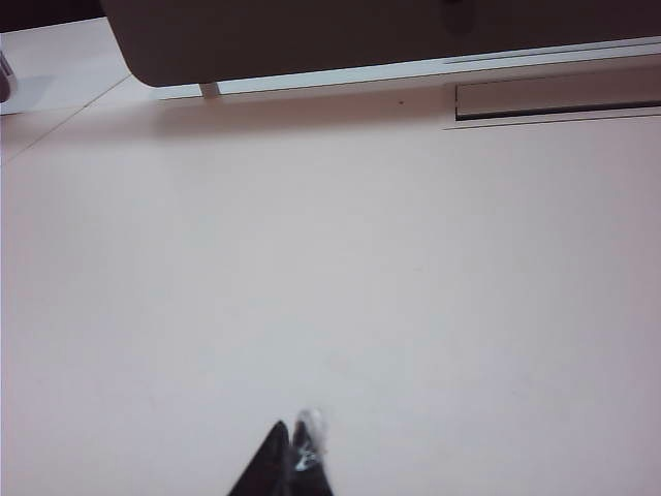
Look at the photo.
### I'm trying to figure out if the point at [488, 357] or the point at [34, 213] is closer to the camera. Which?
Looks like the point at [488, 357].

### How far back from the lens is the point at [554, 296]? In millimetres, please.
Roughly 269 mm from the viewpoint.

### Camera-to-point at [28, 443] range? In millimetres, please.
It's about 244 mm away.

